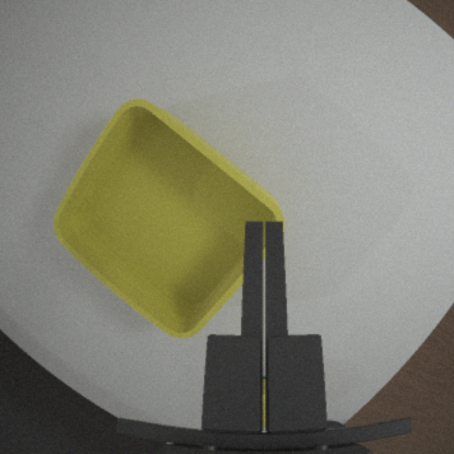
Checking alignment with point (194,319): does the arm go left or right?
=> Left.
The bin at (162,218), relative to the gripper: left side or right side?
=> Left.
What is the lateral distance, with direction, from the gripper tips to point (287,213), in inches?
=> 1.1 in to the right.
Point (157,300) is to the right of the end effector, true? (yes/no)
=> No.
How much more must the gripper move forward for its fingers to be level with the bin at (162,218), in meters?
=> 0.122 m.
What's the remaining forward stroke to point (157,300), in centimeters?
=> 4.0 cm.
